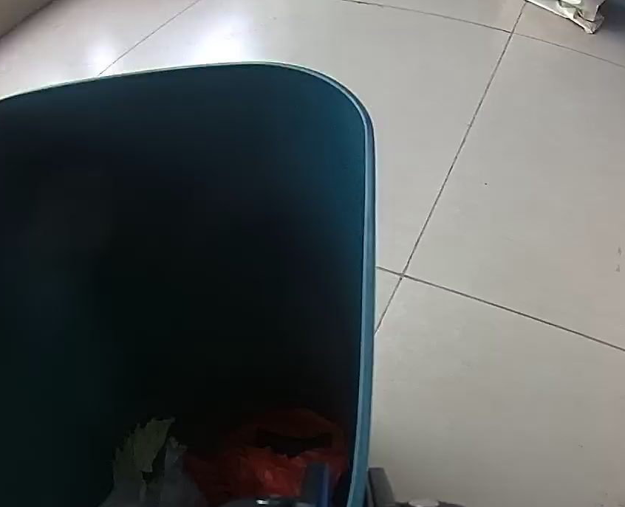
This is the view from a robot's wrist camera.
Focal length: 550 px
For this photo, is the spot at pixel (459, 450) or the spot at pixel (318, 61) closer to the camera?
The spot at pixel (459, 450)

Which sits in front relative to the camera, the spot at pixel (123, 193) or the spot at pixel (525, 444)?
The spot at pixel (123, 193)

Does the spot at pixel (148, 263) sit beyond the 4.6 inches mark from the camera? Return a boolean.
True

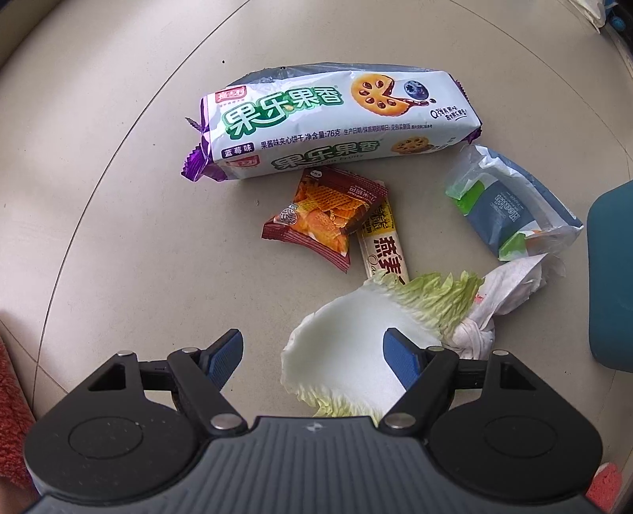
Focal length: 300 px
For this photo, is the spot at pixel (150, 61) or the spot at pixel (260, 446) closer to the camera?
The spot at pixel (260, 446)

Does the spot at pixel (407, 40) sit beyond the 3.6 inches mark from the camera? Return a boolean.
True

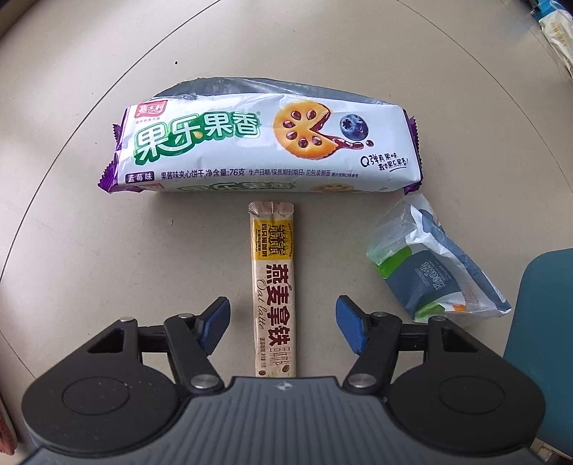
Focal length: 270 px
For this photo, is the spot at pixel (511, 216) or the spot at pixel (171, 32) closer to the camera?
The spot at pixel (171, 32)

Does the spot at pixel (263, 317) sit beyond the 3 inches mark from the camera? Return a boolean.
True

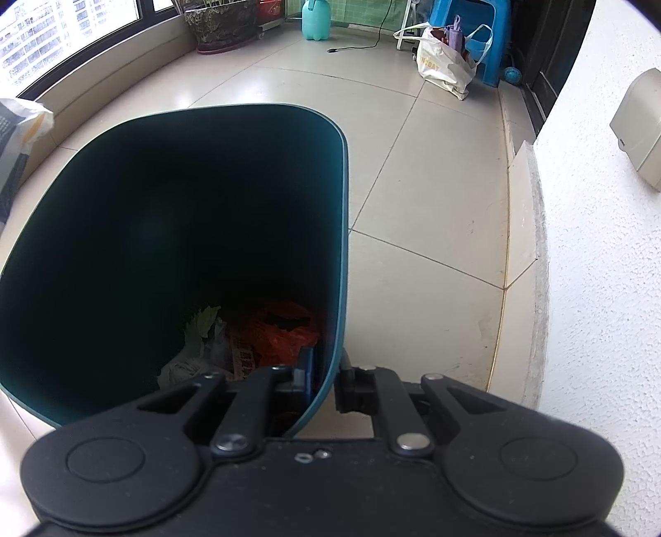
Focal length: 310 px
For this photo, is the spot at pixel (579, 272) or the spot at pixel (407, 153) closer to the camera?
The spot at pixel (579, 272)

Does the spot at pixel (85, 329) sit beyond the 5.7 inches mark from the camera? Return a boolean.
True

